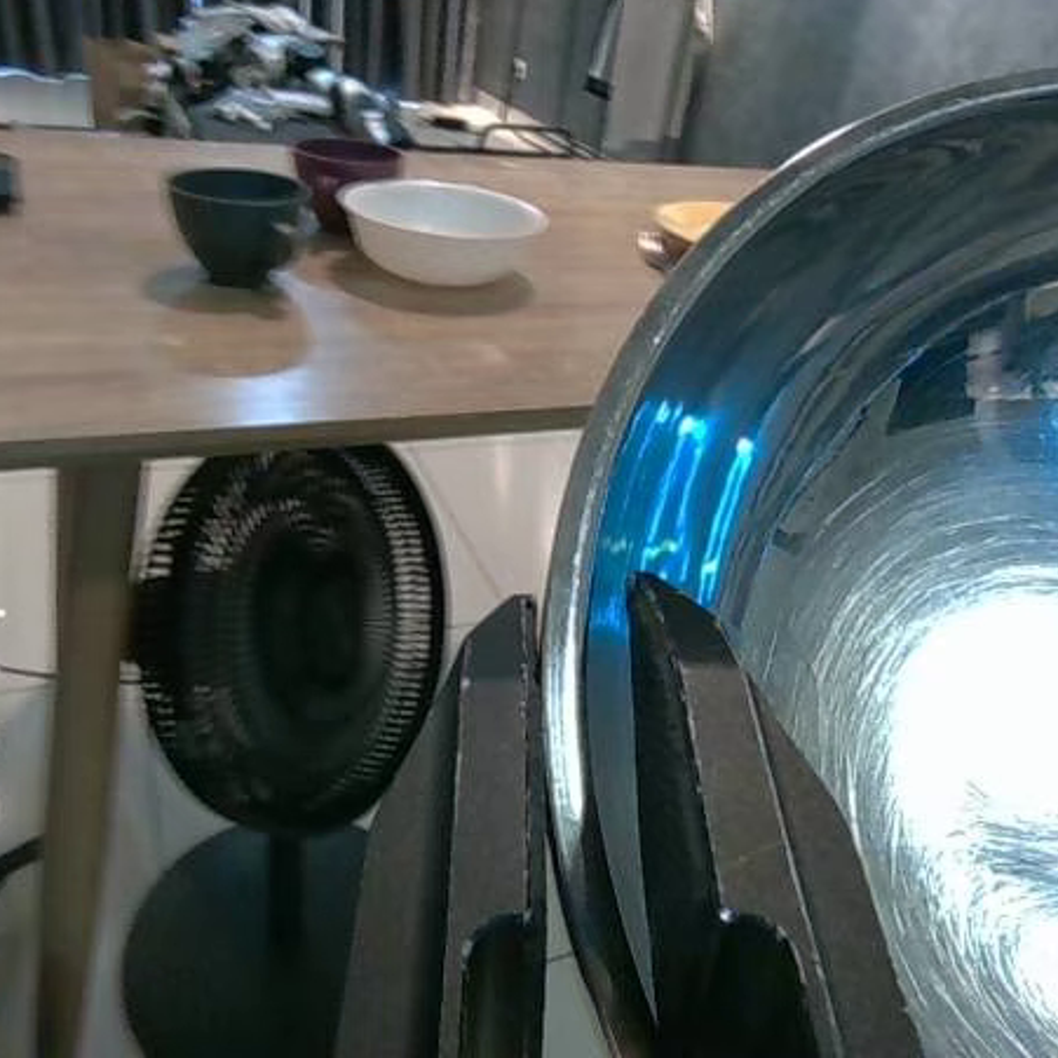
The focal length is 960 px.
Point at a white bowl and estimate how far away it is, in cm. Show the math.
Location: (409, 231)
Edge pixels: (349, 223), (529, 243)
Size in the image = sqrt((529 - 349)**2 + (243 - 223)**2) = 181 px
Real size ~ 12.6 cm
Depth = focal length * real size / size in the image = 960 * 12.6 / 181 = 66.8 cm
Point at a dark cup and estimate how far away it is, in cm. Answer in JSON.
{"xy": [331, 165], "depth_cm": 74.5}
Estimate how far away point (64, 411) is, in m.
0.453
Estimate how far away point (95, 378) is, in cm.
48.6
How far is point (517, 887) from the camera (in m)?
0.067
